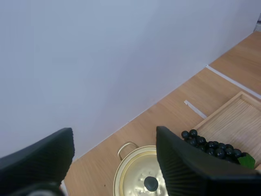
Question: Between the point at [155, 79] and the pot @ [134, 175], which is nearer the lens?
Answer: The pot @ [134, 175].

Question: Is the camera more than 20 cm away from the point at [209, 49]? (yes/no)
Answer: Yes.

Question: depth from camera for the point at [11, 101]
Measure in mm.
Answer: 264 mm.

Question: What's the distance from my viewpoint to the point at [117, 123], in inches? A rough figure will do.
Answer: 19 in.

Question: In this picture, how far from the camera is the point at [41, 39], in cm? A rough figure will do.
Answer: 23 cm.

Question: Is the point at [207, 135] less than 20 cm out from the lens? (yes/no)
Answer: No.

